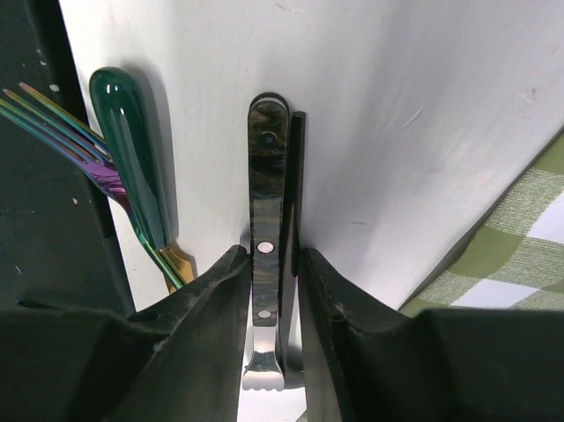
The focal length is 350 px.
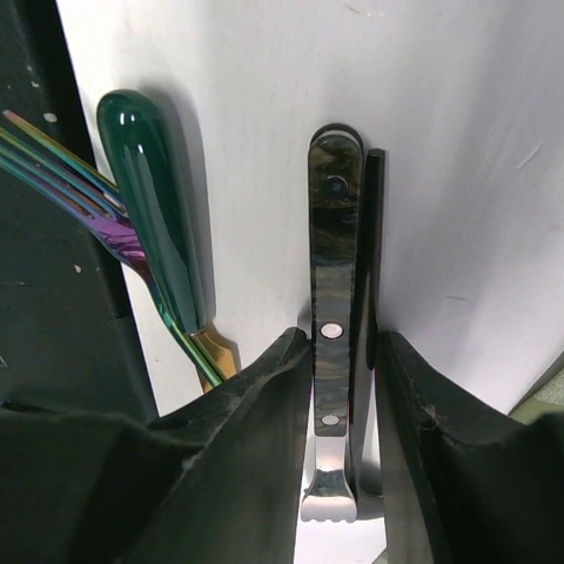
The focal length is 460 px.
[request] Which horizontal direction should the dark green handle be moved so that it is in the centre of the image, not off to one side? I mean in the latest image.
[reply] right
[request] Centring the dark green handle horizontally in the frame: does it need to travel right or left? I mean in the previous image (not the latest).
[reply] right
